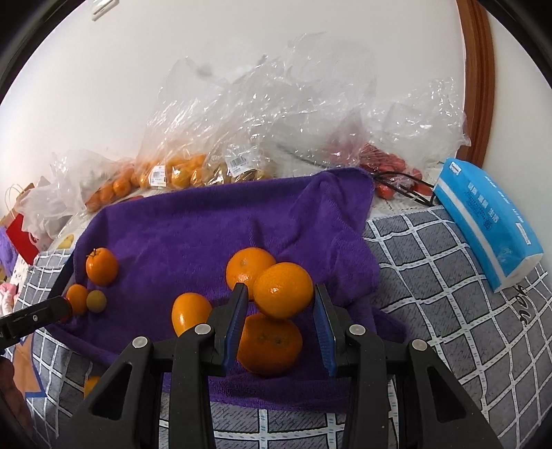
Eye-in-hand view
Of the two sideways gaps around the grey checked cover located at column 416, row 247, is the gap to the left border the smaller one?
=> no
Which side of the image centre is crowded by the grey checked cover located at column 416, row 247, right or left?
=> right
